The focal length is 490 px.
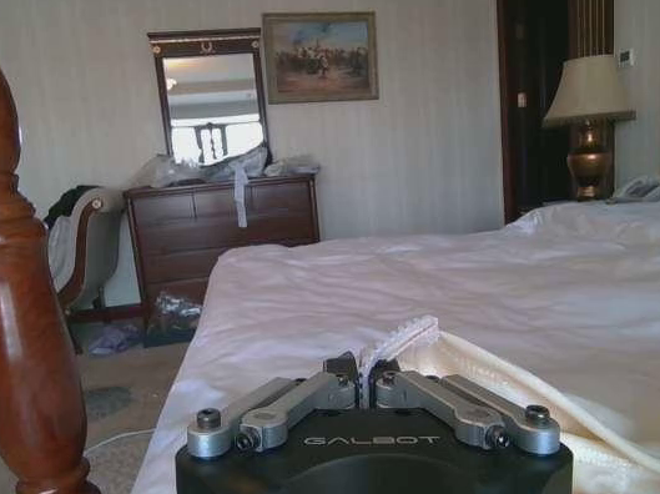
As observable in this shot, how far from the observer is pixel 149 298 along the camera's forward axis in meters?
3.059

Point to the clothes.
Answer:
(401, 333)

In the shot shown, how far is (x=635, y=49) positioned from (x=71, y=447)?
2.959 m

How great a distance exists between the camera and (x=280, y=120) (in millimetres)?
3554

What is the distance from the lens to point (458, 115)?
379.3 cm

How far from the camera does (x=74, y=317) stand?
3377 millimetres

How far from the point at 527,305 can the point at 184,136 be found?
304.8 centimetres

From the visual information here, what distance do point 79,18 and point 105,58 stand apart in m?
0.291

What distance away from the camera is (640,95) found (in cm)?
250.2

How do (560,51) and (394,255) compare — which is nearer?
(394,255)

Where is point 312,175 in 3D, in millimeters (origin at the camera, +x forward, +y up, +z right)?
(3150, 457, -111)

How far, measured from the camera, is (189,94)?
11.077 feet

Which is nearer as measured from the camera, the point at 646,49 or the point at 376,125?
the point at 646,49

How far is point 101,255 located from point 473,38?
3.069 meters

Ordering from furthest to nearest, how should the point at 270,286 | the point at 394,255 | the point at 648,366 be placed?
1. the point at 394,255
2. the point at 270,286
3. the point at 648,366

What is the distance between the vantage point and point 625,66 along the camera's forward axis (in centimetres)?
257.5

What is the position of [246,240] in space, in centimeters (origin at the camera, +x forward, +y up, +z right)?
(313.1, 4.2, -53.0)

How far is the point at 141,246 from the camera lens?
9.890ft
